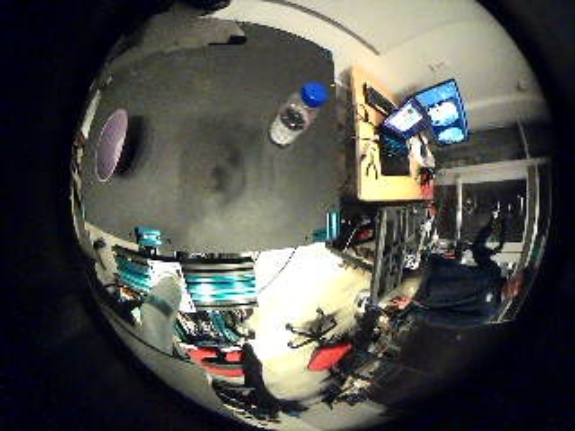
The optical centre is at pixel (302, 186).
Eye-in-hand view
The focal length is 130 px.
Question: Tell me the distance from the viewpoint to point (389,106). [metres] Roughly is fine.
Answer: 0.70 m

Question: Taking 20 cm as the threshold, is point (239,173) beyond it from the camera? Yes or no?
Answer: yes

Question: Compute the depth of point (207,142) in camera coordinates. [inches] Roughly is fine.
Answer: 11 in

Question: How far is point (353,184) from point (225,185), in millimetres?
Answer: 1042 mm

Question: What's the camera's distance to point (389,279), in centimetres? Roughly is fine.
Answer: 47 cm

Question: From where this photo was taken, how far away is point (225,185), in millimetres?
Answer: 295 mm

